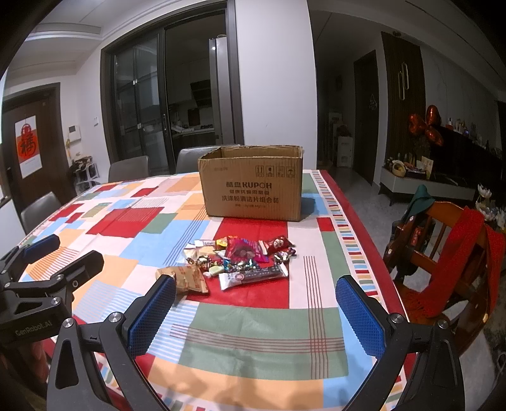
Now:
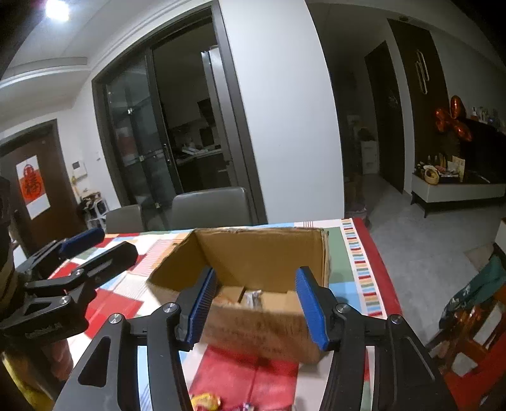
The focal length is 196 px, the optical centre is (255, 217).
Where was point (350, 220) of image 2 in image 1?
[318, 171]
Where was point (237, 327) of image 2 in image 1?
[256, 175]
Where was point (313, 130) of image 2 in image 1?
[295, 116]
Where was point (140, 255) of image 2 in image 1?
[151, 188]
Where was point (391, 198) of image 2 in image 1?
[361, 188]
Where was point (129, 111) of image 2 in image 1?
[134, 82]
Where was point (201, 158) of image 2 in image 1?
[187, 136]
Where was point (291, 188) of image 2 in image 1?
hidden
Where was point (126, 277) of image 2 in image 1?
[141, 199]
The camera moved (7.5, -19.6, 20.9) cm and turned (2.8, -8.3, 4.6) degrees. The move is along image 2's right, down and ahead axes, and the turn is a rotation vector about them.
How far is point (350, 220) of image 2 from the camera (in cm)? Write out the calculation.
Same point in image 1: (318, 171)
Lens distortion: too large to triangulate
Depth by eye ≈ 54.9 cm
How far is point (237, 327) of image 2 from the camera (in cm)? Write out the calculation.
Same point in image 1: (256, 175)
Lens distortion: too large to triangulate
Depth by eye ≈ 19.7 cm
